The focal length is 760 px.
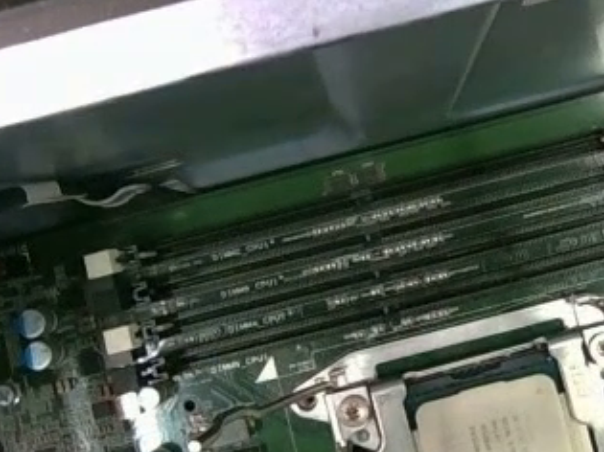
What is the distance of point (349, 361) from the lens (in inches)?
8.26

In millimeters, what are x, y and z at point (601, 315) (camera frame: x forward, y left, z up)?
(201, -82, -24)

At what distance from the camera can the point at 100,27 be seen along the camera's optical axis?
6.6cm

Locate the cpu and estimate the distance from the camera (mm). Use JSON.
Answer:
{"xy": [509, 451], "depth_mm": 197}

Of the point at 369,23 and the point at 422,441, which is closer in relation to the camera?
the point at 369,23

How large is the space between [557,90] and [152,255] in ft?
0.390

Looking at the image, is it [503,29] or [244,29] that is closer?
[244,29]

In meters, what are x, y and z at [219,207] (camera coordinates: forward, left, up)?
(0.215, 0.023, 0.005)

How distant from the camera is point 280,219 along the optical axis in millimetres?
212

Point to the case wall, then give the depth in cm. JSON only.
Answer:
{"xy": [338, 23], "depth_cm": 6.3}

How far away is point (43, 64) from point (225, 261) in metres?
0.149

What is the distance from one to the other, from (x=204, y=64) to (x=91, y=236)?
0.538ft

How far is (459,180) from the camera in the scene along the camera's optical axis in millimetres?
206

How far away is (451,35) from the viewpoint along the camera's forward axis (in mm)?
120

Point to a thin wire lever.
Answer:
(250,406)

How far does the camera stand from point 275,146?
0.192 m

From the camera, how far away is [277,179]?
0.209m

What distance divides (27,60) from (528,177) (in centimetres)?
16.2

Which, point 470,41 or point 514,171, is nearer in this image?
point 470,41

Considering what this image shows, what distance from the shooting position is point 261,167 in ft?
0.674
